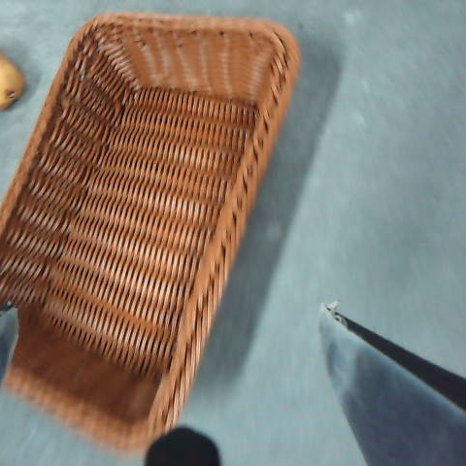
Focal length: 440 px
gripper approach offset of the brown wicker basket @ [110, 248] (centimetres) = 21.4
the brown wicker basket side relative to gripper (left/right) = left
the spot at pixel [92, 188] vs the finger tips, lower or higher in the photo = higher
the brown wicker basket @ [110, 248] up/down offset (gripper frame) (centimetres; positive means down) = 7.0
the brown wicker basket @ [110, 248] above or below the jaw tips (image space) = above
